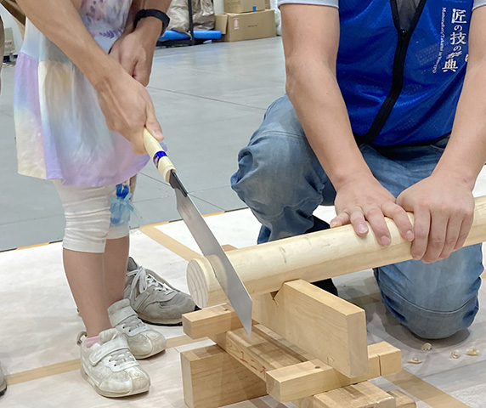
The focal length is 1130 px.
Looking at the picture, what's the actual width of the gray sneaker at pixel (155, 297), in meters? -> About 0.10 m.
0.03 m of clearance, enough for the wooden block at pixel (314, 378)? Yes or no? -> No.
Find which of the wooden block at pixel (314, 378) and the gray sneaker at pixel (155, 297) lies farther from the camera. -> The gray sneaker.
